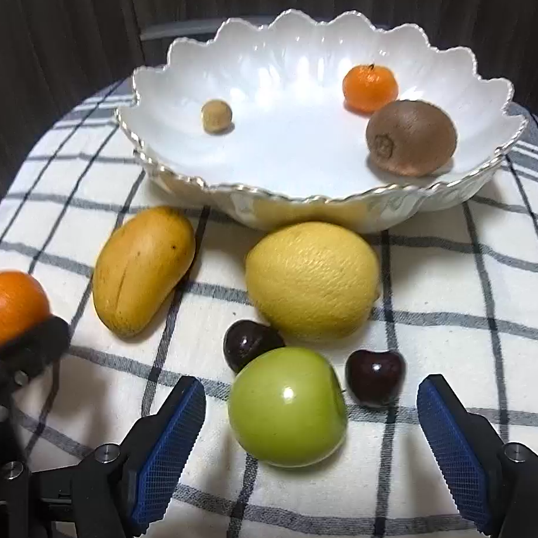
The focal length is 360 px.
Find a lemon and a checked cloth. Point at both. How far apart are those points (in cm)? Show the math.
Lemon: at (313, 275), depth: about 14.5 cm
Checked cloth: at (511, 291), depth: about 19.7 cm
Offset in the image plane: about 12.2 cm
Depth offset = 19.7 - 14.5 = 5.2 cm
Total distance = sqrt(offset in the image plane^2 + depth offset^2) = sqrt(12.2^2 + 5.2^2) = 13.3 cm
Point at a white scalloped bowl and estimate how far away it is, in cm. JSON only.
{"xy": [290, 159], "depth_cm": 24.8}
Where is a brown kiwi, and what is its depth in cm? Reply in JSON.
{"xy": [410, 135], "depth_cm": 20.1}
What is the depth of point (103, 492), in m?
0.061
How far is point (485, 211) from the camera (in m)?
0.233
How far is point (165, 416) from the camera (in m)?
0.092
